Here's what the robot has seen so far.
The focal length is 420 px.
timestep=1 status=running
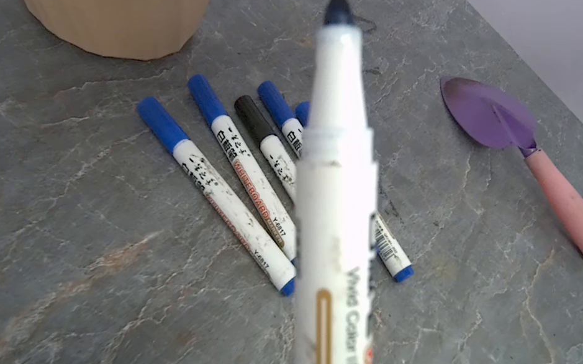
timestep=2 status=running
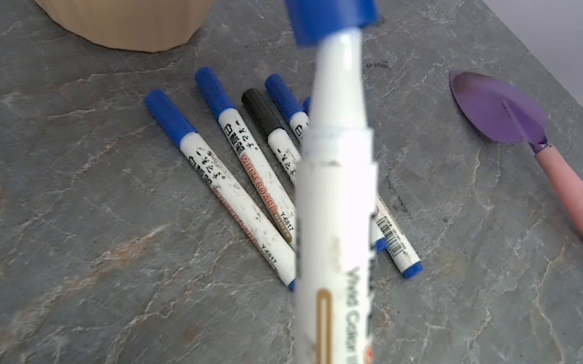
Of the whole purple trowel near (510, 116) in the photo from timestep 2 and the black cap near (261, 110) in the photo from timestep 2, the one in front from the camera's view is the black cap.
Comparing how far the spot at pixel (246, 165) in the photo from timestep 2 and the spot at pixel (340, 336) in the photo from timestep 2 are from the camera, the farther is the spot at pixel (246, 165) in the photo from timestep 2.
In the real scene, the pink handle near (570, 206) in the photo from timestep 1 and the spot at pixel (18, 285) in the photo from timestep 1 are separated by 38.8 cm, point to point.
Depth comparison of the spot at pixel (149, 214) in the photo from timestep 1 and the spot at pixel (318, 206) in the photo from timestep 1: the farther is the spot at pixel (149, 214) in the photo from timestep 1.
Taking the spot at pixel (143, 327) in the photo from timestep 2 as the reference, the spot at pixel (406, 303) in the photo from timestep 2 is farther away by 5.6 cm.
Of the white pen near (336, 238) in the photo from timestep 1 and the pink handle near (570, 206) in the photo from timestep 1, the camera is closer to the white pen.
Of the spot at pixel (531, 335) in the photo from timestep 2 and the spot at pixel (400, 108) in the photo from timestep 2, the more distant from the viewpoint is the spot at pixel (400, 108) in the photo from timestep 2.
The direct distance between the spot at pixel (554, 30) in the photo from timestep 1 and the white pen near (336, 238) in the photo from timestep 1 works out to 59.6 cm.
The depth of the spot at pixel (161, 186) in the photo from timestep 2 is 23.5 cm.
